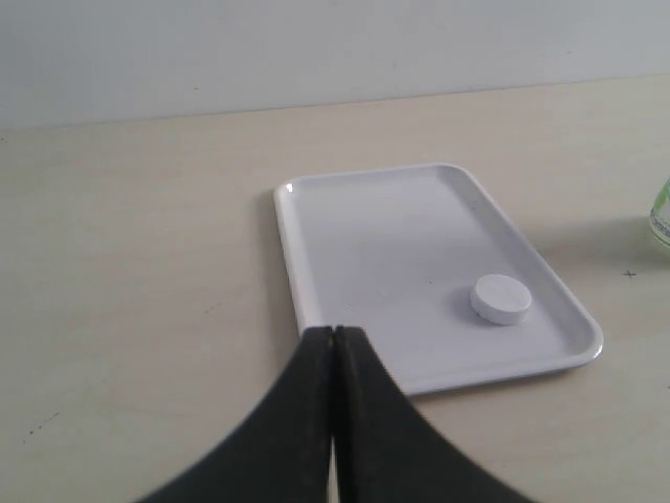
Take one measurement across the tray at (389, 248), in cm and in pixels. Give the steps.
Actual span ≈ 19.7 cm
Edges: (292, 296), (539, 256)
Span in pixels = √((539 - 292)² + (296 - 256)²) = 250 px
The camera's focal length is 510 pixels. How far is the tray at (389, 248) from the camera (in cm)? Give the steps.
Distance from the camera = focal length · actual span / span in pixels = 510 · 19.7 / 250 = 40.2 cm
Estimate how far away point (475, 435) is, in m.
0.296
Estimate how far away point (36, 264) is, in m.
0.423
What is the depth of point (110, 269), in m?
0.417
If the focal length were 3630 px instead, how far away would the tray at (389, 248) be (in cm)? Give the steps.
Distance from the camera = focal length · actual span / span in pixels = 3630 · 19.7 / 250 = 286.0 cm
